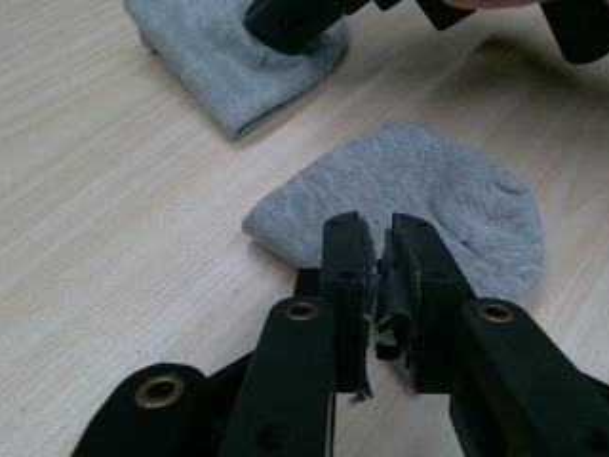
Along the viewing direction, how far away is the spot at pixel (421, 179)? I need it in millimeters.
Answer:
145 millimeters.
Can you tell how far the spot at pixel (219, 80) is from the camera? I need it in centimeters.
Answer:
17.3 centimeters from the camera.
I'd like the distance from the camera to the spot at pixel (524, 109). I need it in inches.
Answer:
7.1 inches from the camera.
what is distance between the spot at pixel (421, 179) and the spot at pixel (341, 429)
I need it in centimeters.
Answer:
Straight line: 8.6 centimeters.
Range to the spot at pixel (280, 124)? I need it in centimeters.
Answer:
Somewhere near 17.7 centimeters.
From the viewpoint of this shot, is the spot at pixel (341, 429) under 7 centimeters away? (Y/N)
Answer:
N
